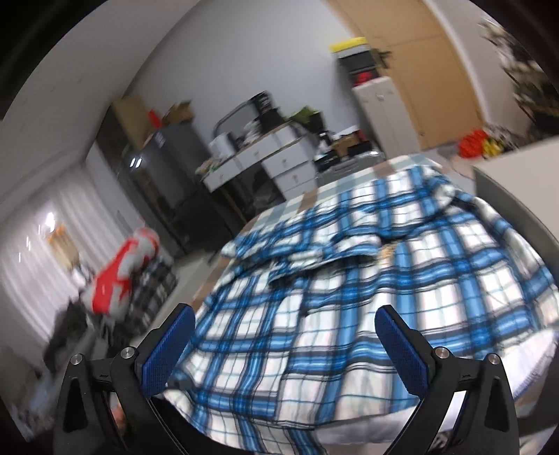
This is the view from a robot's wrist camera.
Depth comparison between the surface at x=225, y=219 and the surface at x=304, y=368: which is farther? surface at x=225, y=219
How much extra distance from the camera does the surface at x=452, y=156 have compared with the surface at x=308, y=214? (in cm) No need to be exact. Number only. 73
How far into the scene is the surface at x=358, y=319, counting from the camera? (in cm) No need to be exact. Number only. 23
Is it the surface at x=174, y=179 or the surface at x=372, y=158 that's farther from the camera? surface at x=174, y=179
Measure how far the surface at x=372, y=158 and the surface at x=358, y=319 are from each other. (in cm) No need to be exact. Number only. 114
